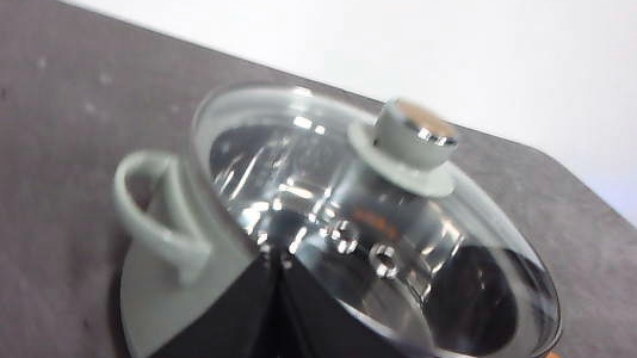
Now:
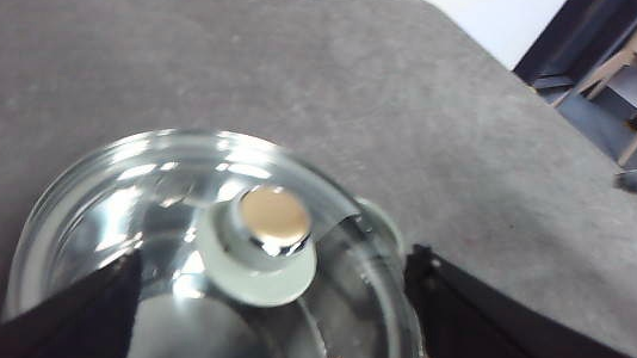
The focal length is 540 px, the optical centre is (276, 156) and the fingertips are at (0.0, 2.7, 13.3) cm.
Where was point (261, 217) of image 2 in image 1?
[414, 112]
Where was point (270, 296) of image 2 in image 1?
[411, 183]
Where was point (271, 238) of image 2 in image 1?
[423, 127]
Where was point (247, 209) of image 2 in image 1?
[403, 106]
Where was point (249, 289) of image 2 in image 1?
[394, 173]
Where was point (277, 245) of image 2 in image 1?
[427, 132]
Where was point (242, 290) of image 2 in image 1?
[388, 170]
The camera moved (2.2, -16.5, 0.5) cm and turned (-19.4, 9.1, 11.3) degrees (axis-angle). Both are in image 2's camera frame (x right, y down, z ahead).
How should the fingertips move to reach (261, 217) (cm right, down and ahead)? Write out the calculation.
In image 1: (414, 112)
Lens distortion: small
Without the rotation = (414, 112) rotated by (19.4, -9.1, -11.3) degrees = (303, -101)
Parallax in y = -101 - 217 = -318 px
Pixels from centre = -101 - 156 = -257 px
Depth = (focal length * move down - pixels from centre * move ahead) / parallax = (540 * (-16.5) - (-257) * 0.5) / (-318) = (-8910 - (-128.5)) / (-318) = -8781.5 / (-318) = 27.6 cm
Right of the camera = (x - centre x) * depth / focal length = (261 - 276) * 27.6 / 540 = -0.8 cm
Down from the camera = (y - centre y) * depth / focal length = (217 - 156) * 27.6 / 540 = 3.1 cm
Offset = (right, down, depth) - fingertips = (-0.8, 3.1, 27.6) - (0.0, 2.7, 13.3) = (-0.8, 0.4, 14.3) cm
If I closed now, would that point be between the fingertips? no
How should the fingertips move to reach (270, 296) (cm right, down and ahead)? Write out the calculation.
In image 1: (411, 183)
Lens distortion: small
Without the rotation = (411, 183) rotated by (19.4, -9.1, -11.3) degrees = (311, -21)
Parallax in y = -21 - 296 = -317 px
Pixels from centre = -21 - 156 = -177 px
Depth = (focal length * move down - pixels from centre * move ahead) / parallax = (540 * (-16.5) - (-177) * 0.5) / (-317) = (-8910 - (-88.5)) / (-317) = -8821.5 / (-317) = 27.8 cm
Right of the camera = (x - centre x) * depth / focal length = (270 - 276) * 27.8 / 540 = -0.3 cm
Down from the camera = (y - centre y) * depth / focal length = (296 - 156) * 27.8 / 540 = 7.2 cm
Offset = (right, down, depth) - fingertips = (-0.3, 7.2, 27.8) - (0.0, 2.7, 13.3) = (-0.3, 4.5, 14.5) cm
If I closed now, would that point be between the fingertips? no
